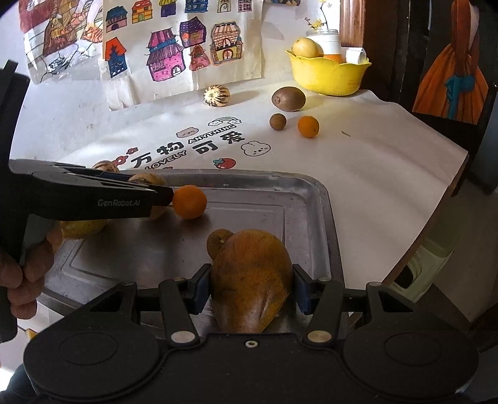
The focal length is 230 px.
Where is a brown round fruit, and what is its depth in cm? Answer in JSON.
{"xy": [217, 239], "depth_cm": 17.8}
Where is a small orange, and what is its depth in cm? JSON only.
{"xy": [189, 198], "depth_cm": 21.7}
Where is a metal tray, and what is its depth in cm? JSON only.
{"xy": [147, 253], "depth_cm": 20.3}
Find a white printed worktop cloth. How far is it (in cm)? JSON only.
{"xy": [386, 170], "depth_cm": 27.8}
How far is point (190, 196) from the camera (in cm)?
21.8
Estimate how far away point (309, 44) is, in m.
0.380
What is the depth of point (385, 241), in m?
0.201
